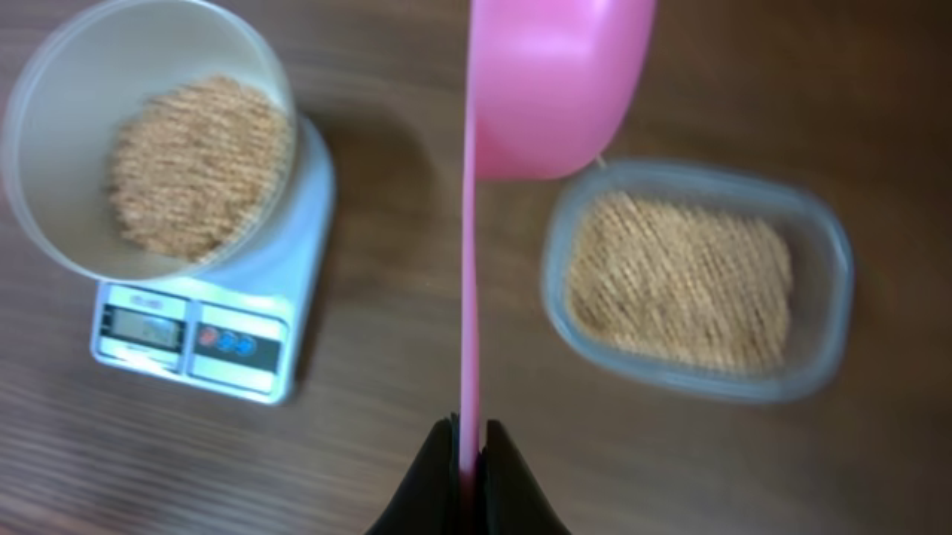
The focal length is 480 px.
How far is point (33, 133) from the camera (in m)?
0.284
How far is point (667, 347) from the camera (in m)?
0.302
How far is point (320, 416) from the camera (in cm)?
34.9
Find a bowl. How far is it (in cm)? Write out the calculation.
Pixel: (682, 185)
Edge pixels: (546, 248), (848, 309)
Size in pixels = √((848 − 546)² + (309 − 248)²) = 308 px
True size ≈ 16.6 cm
Depth = focal length × true size / size in pixels = 480 × 16.6 / 308 = 25.9 cm
